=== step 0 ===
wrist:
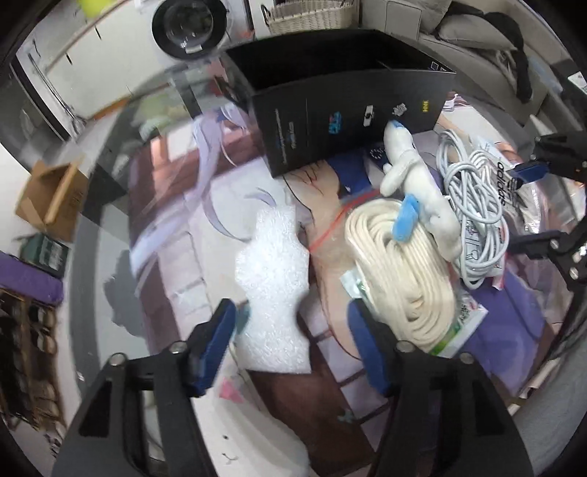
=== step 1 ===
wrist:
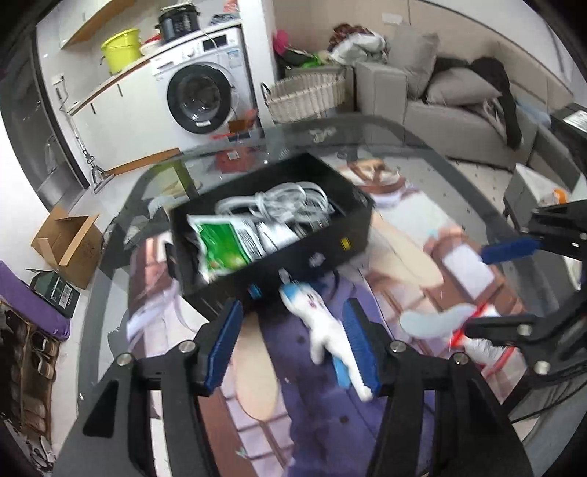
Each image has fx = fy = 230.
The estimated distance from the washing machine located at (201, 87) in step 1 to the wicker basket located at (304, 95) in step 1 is 0.696 metres.
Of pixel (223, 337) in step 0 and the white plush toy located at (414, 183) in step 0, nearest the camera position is pixel (223, 337) in step 0.
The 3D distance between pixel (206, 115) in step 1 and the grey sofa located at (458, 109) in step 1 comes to 1.510 metres.
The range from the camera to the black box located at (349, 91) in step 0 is 0.107 metres.
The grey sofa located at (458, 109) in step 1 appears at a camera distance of 0.848 metres.
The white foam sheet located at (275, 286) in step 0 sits 0.111 metres from the camera.
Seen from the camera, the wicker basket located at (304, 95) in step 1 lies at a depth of 0.898 metres.
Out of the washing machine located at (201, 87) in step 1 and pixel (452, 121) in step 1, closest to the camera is pixel (452, 121) in step 1.
